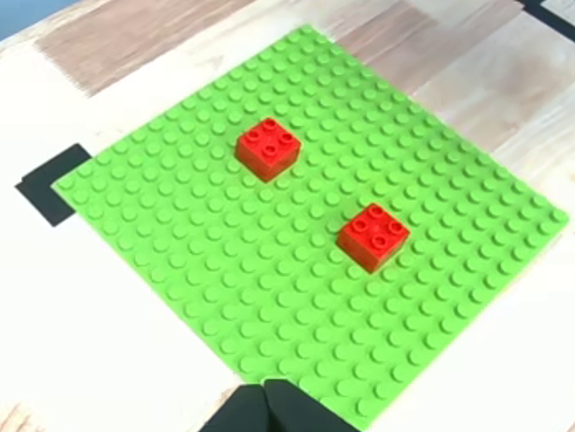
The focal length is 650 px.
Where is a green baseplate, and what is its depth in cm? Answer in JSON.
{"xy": [225, 252], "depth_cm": 41.7}
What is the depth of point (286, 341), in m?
0.390
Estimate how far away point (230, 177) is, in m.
0.450
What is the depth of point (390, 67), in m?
0.517
